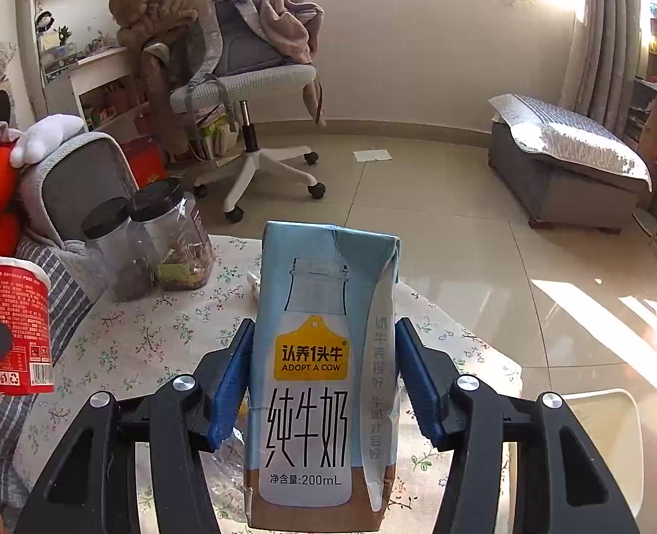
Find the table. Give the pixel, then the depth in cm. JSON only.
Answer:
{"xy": [152, 337], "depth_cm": 38.4}

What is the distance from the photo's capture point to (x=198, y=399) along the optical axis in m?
0.071

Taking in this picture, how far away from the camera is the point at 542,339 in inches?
23.79

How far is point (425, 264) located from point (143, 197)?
72.3 cm

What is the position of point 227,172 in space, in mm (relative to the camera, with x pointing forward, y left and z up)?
(1150, 418, 386)

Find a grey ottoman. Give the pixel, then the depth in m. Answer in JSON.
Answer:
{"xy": [566, 172], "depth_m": 0.730}

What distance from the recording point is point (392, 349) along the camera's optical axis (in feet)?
0.338

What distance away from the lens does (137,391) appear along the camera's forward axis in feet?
1.056

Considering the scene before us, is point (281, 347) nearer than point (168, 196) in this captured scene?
Yes

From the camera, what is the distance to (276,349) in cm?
9.5

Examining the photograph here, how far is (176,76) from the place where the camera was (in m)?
0.879

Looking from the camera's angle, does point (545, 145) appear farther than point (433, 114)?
No

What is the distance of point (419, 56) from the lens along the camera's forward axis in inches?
48.49

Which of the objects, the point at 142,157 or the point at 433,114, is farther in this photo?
the point at 433,114

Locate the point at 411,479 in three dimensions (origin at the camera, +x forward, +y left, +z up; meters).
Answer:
(0.234, -0.081, -0.211)

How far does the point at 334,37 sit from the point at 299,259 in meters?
1.683

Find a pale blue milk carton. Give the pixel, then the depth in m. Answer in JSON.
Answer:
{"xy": [322, 371], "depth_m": 0.096}

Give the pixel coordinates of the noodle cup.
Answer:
[9,319]

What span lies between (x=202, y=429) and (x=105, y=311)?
20.29 inches

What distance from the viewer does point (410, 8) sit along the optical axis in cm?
104.9

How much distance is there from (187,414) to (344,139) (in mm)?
1678
